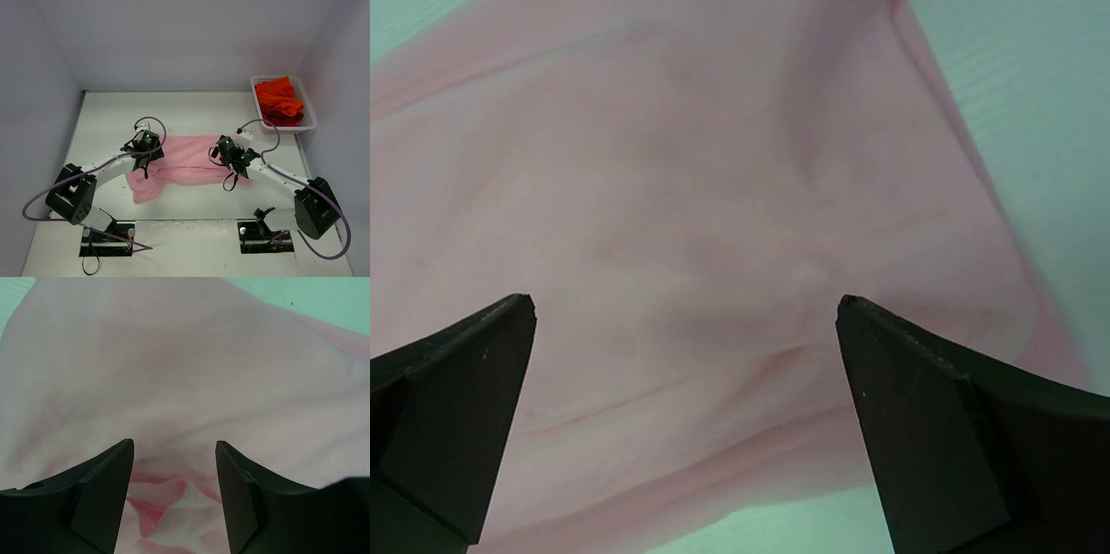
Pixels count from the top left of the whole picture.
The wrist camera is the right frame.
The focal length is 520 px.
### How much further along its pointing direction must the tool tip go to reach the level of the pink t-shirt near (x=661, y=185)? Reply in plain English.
The forward offset of the pink t-shirt near (x=661, y=185) from the gripper's fingertips along the tool axis is 7.2 cm.

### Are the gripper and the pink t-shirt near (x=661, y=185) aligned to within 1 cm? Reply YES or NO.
NO

